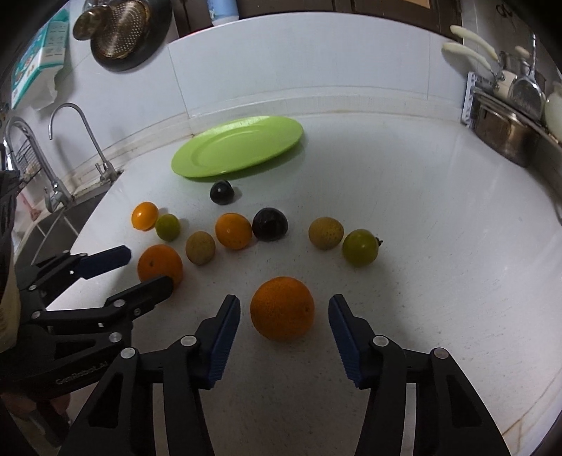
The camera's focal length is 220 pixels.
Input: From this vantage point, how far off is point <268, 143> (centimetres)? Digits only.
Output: 31.4
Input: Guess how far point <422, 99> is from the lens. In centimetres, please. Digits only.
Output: 36.3
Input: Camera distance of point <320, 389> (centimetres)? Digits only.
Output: 10.9
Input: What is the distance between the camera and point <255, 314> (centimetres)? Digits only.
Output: 11.8
